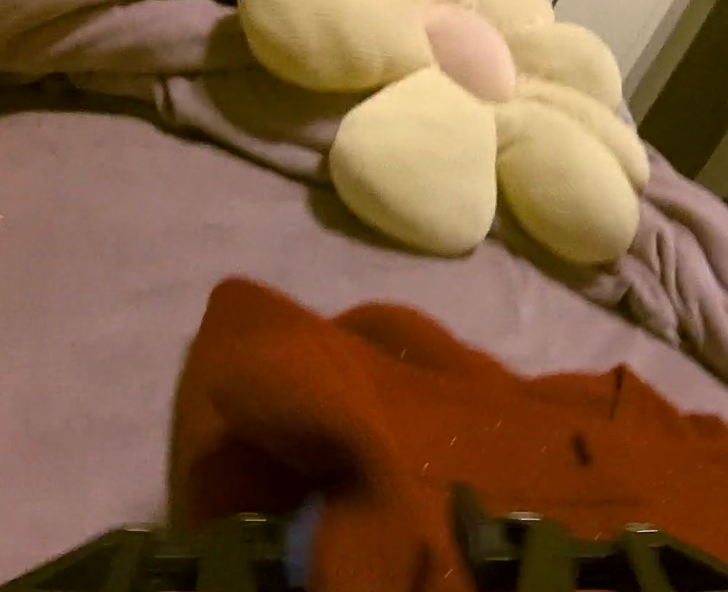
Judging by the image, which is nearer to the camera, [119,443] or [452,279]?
[119,443]

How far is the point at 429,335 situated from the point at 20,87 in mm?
459

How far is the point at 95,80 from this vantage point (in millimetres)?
432

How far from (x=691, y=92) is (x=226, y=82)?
11.314ft

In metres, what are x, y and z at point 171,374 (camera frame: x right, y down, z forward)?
(-0.099, 0.038, 0.257)

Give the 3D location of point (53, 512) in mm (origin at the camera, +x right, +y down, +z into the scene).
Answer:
(-128, 83, 177)

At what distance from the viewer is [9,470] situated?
181mm

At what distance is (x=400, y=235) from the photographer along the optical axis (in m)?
0.433

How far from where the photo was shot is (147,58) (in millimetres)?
423

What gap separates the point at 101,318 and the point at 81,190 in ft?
0.448

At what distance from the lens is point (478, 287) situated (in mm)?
434

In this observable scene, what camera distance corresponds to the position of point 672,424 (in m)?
0.344

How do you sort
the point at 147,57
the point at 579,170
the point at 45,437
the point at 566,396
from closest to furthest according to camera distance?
the point at 45,437
the point at 566,396
the point at 147,57
the point at 579,170

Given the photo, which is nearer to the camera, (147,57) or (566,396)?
(566,396)

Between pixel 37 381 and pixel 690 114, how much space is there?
11.800 ft

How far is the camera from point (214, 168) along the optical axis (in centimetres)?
43.3

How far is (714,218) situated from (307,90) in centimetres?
48.8

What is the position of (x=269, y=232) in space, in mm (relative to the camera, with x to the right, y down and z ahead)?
(-70, -48, 390)

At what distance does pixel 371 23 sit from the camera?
0.436m

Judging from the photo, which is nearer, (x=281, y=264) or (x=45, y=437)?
(x=45, y=437)

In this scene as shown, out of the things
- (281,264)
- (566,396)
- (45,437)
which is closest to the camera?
(45,437)

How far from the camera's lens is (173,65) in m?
0.434

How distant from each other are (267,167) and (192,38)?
0.147 metres
